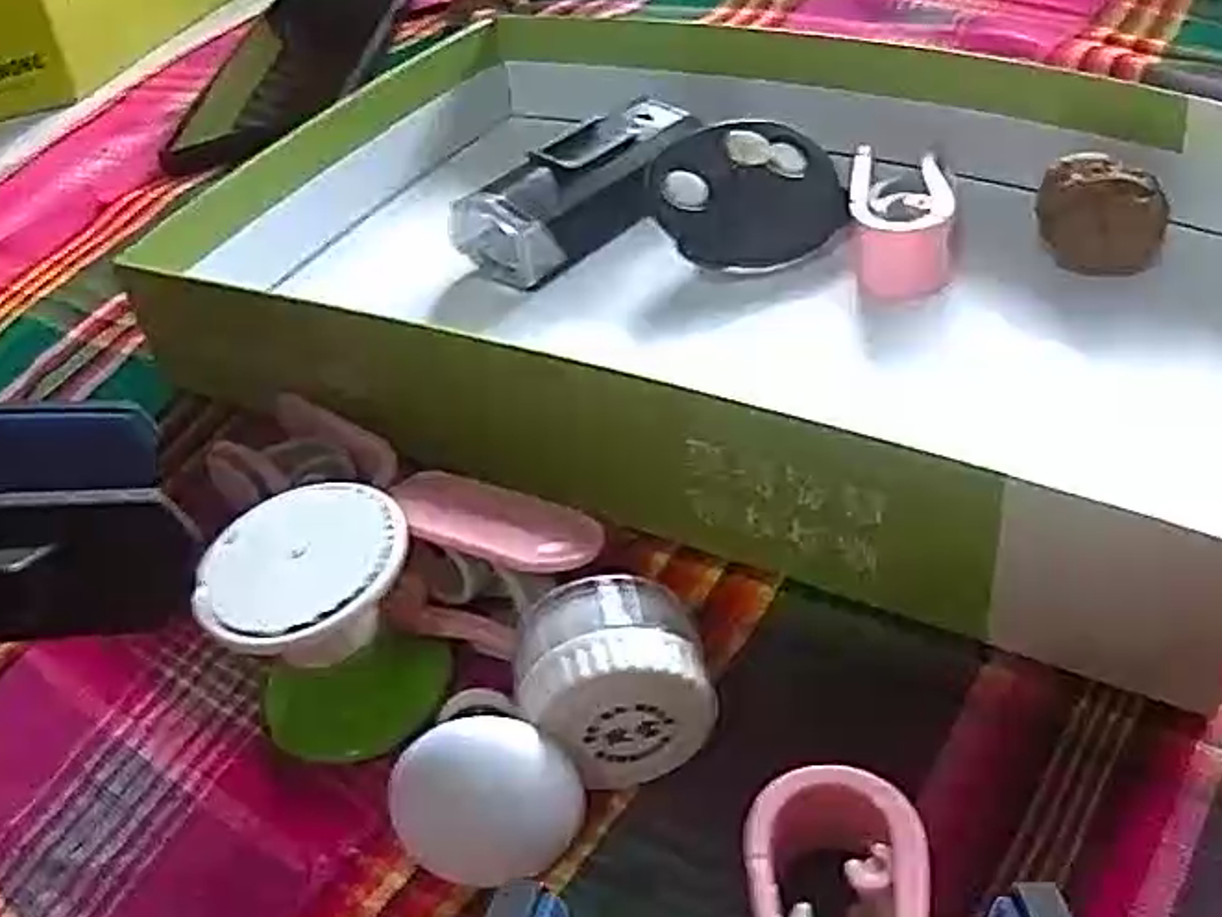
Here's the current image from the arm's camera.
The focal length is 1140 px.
(1) Hey, how wide's the white ball seen at (487, 799)?
1: 7.3 centimeters
2: 2.4 centimeters
3: 3.5 centimeters
4: 5.1 centimeters
Solution: 2
(2) For a 4 centimeters opening, is the white ribbed lid seen at (614, 662) narrow enough?
1: No
2: Yes
Solution: 2
(3) Where along the depth axis is the white ribbed lid seen at (614, 662), counting from the camera?
1: 6.7 centimeters
2: 14.7 centimeters
Solution: 2
(4) Find the distance between the white ball seen at (487, 799) and the camera.
1: 30.8 centimeters
2: 6.6 centimeters
3: 14.2 centimeters
4: 66.7 centimeters
Solution: 3
